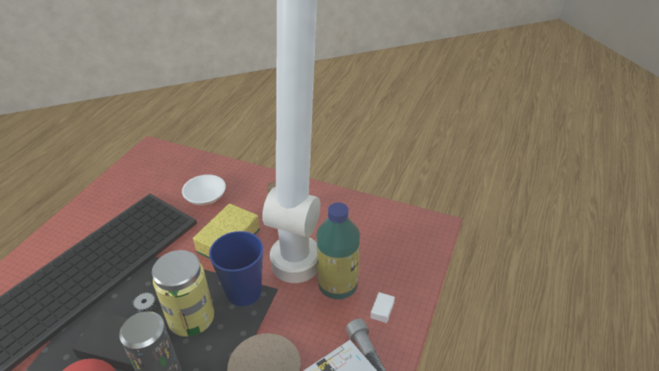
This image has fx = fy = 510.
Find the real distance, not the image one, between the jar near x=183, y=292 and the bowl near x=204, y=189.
Roughly 13.9 inches in a straight line.
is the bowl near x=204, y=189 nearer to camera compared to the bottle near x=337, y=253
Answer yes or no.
no
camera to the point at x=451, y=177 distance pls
Close to 98.6 inches.
